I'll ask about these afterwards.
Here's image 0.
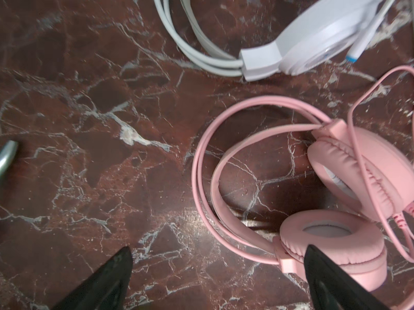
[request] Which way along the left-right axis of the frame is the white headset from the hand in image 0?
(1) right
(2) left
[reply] 1
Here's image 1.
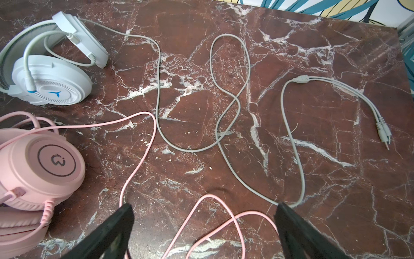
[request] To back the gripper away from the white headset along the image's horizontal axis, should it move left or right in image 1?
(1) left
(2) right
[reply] 2
